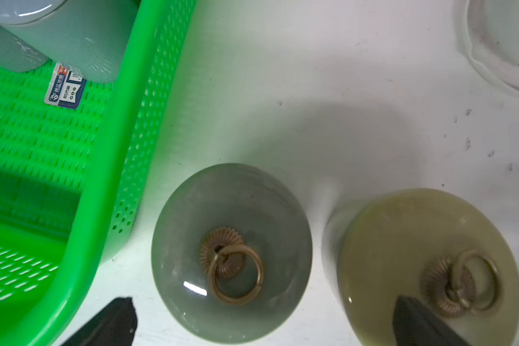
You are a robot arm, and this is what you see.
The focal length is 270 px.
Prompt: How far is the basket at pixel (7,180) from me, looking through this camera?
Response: 0.237 meters

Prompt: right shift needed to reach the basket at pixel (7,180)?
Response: no

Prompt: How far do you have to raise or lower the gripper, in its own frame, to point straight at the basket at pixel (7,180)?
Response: 0.036 meters down

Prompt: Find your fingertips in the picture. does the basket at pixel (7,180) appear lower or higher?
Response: higher

